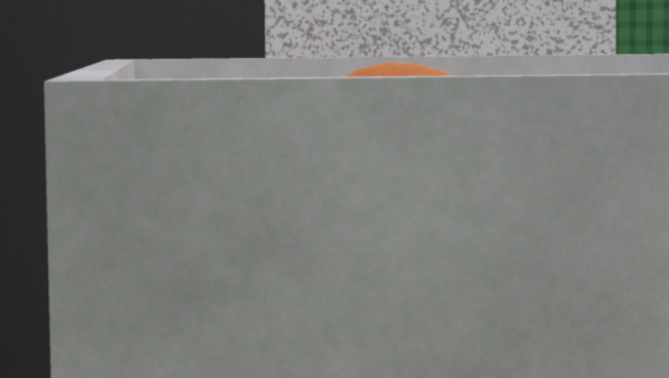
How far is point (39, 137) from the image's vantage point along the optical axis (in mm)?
1000

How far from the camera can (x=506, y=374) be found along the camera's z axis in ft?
1.030

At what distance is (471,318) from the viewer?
31.2 centimetres

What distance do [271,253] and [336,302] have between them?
14mm

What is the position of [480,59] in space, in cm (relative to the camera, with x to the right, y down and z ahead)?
(5.0, -4.4, 60.2)

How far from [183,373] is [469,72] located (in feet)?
1.019

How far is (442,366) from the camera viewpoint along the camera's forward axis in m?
0.313

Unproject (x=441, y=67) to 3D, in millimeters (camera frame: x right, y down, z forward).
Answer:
(36, -42, 601)

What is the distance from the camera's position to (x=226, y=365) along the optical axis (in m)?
0.309

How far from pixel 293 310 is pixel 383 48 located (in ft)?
11.369

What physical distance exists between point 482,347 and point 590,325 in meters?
0.020

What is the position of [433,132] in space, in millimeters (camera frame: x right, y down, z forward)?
(17, -10, 309)

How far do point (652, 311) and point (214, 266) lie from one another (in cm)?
7.9

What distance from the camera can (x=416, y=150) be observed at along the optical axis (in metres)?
0.309

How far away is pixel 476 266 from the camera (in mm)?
312

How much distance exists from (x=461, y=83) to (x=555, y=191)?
26mm

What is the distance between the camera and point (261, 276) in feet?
1.011

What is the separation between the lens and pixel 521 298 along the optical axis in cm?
31.3
